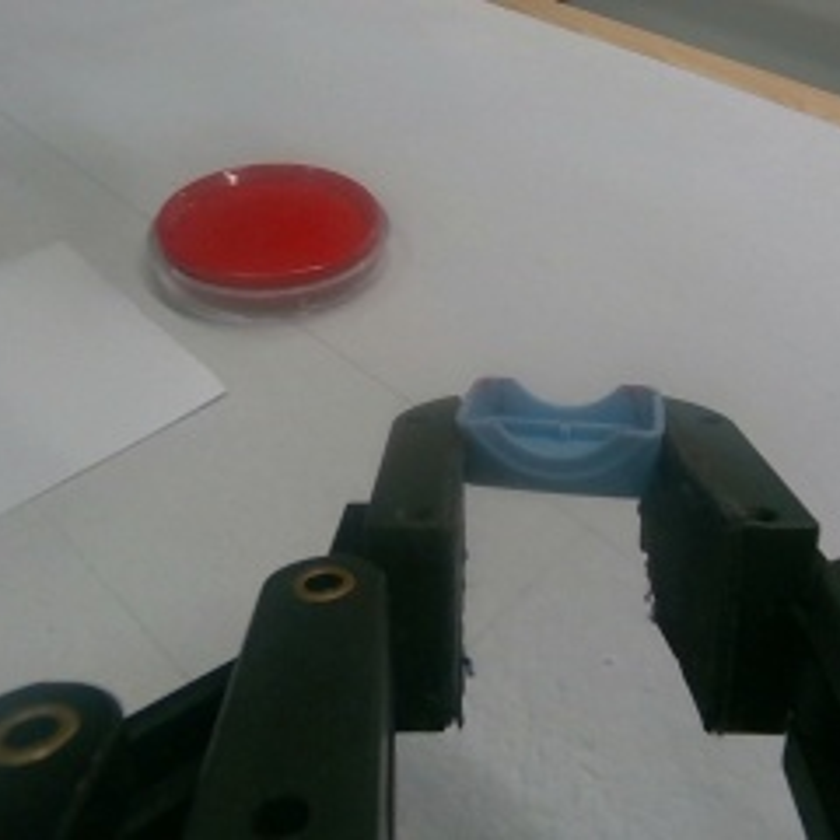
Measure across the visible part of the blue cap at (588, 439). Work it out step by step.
Physical size ~ 2.4 cm
Opposite edges: (462, 433), (658, 443)
Size in the image = sqrt((658 - 462)**2 + (443 - 433)**2) = 196 px
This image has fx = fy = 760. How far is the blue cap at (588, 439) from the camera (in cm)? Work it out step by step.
Depth = focal length * physical size / size in the image = 760 * 2.4 / 196 = 9.3 cm
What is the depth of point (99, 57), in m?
0.381
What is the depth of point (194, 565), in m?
0.178
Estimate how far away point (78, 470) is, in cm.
19.6
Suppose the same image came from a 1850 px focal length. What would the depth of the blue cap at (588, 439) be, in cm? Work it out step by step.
Depth = focal length * physical size / size in the image = 1850 * 2.4 / 196 = 22.7 cm
